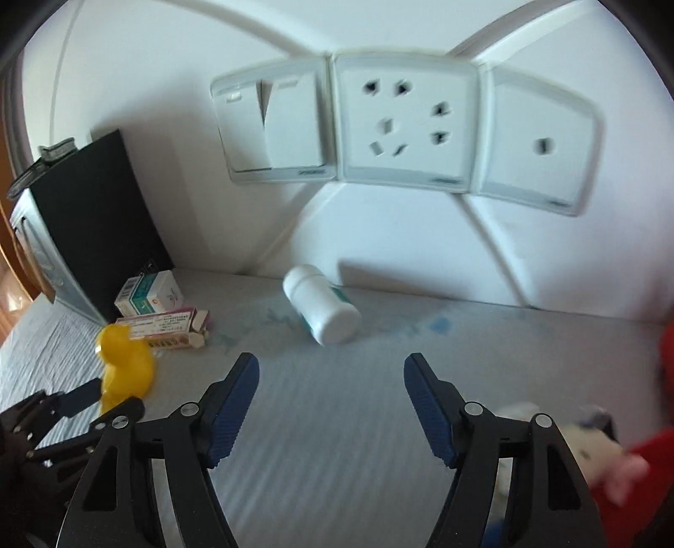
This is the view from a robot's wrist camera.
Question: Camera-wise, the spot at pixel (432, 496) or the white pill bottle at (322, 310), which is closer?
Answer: the spot at pixel (432, 496)

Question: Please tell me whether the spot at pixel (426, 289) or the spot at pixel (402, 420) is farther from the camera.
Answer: the spot at pixel (426, 289)

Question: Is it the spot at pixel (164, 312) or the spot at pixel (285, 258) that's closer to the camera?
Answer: the spot at pixel (164, 312)

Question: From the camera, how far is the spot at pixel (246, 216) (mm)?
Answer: 198 millimetres

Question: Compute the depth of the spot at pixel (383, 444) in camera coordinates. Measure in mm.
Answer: 110 millimetres

